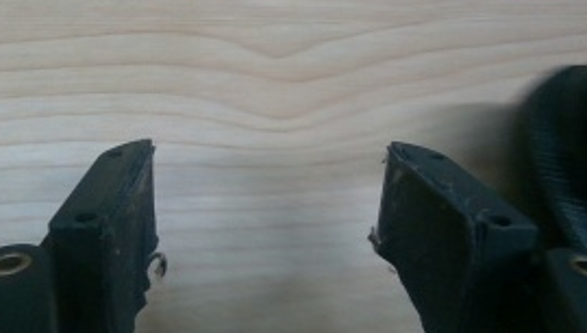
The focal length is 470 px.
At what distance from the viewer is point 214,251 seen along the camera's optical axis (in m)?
0.126

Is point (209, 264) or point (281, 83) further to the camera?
point (281, 83)

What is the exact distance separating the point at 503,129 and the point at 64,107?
14.3cm

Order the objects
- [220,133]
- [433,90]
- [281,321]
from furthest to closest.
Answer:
[433,90]
[220,133]
[281,321]

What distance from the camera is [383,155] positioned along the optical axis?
154mm

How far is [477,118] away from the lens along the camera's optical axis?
0.169 metres

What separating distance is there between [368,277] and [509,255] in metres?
0.059

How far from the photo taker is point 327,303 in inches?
5.04

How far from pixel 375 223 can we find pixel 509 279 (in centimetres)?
6.5

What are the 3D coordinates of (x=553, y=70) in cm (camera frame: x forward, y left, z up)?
(18.3, -9.2, 3.4)

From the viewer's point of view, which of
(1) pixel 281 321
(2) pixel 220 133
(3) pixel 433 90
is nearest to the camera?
(1) pixel 281 321

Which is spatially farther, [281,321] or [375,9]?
[375,9]

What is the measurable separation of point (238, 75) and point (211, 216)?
52 millimetres

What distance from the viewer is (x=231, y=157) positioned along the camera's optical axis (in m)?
0.141

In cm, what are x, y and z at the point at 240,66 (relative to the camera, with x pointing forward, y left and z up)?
(15.9, 1.8, 3.4)

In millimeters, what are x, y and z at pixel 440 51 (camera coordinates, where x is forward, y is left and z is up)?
(181, -53, 42)

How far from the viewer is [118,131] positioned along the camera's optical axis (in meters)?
0.138

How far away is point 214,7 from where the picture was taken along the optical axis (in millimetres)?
171

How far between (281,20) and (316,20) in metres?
0.013

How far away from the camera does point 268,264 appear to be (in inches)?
5.10

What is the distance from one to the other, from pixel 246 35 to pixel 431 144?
0.238 feet

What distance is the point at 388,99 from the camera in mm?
165

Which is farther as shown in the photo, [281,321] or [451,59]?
[451,59]
